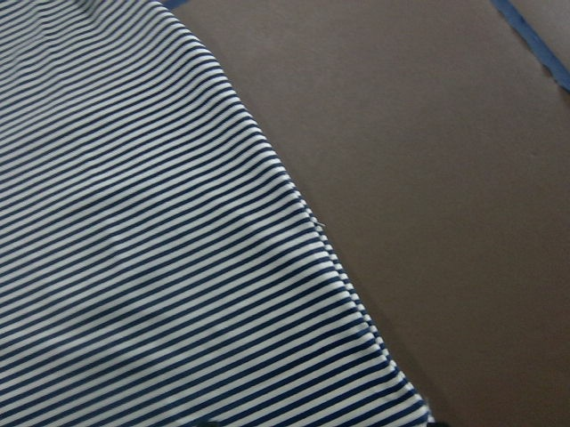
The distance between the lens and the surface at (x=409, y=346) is 22.2 cm.
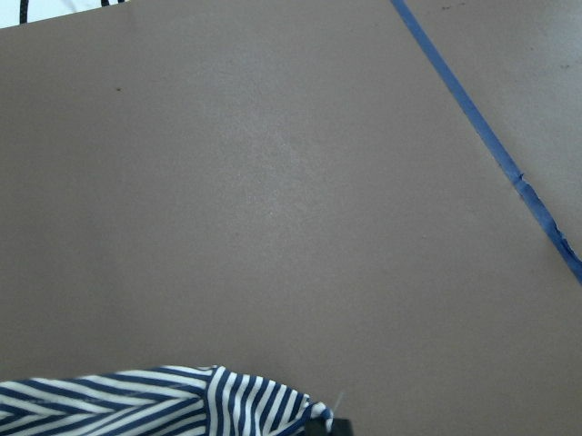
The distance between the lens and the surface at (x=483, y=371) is 21.4 cm.
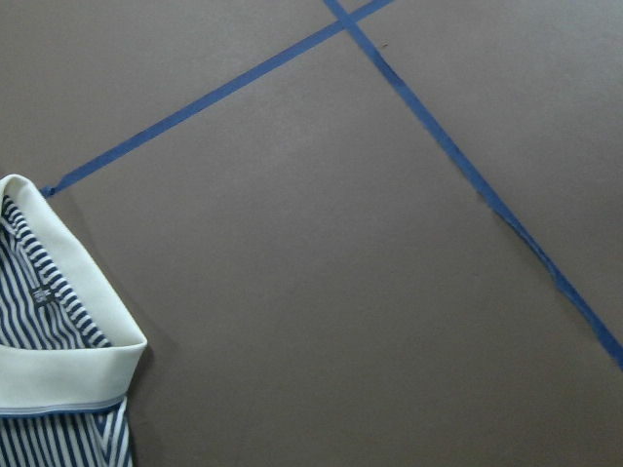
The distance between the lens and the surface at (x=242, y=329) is 30.2 cm.
